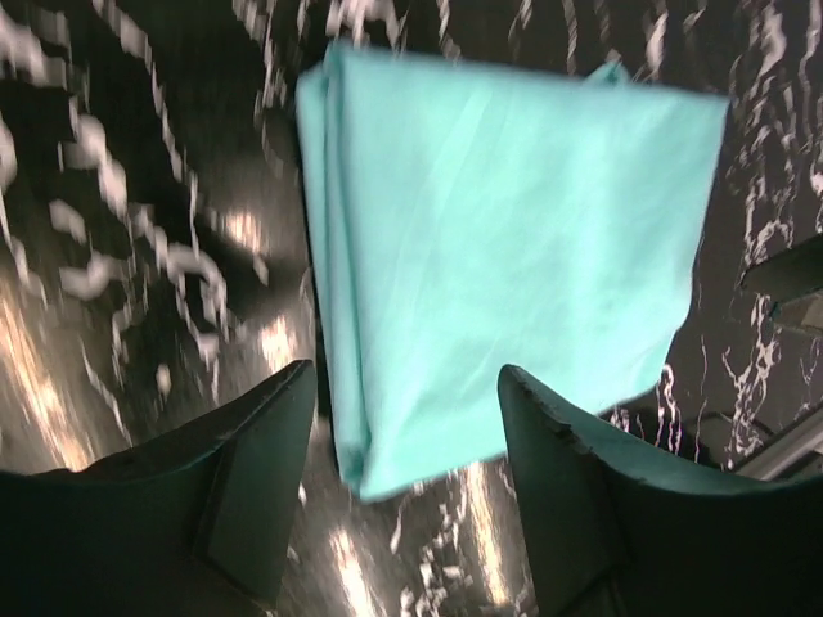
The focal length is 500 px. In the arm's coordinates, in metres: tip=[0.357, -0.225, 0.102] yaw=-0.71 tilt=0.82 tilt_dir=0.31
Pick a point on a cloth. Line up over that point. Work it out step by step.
Cloth: at (507, 217)
Spot straight below the gripper: (309, 321)
Offset right in the image ≈ 0.084 m
Offset up in the image ≈ 0.048 m
Image right, in the arm's axes = (cos(yaw), sin(yaw)) = (cos(-0.71), sin(-0.71)) = (0.758, -0.652)
Image up, in the arm's axes = (-sin(yaw), cos(yaw)) = (0.652, 0.758)
Move = offset right × image right + offset up × image up = 0.084 × (0.758, -0.652) + 0.048 × (0.652, 0.758) = (0.095, -0.018) m
Goal = tip + move = (0.357, -0.225) + (0.095, -0.018) = (0.452, -0.243) m
Length of the move = √(0.095² + (-0.018)²) = 0.097 m
Already lined up (within 0.02 m)? 0.097 ≥ 0.02, so no
